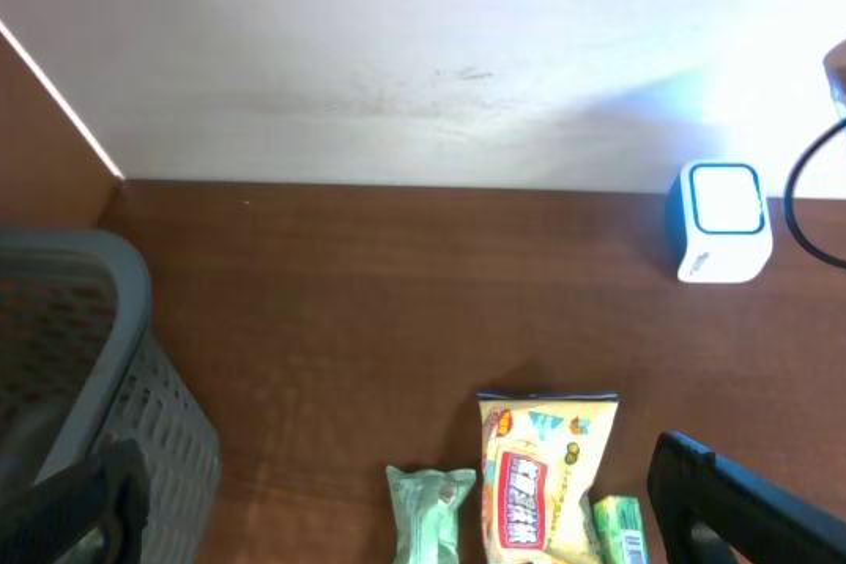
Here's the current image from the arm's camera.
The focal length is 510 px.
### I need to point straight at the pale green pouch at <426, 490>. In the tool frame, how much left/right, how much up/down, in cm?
Right 2.1 cm / down 29.9 cm

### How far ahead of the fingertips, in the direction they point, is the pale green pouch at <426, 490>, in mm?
261 mm

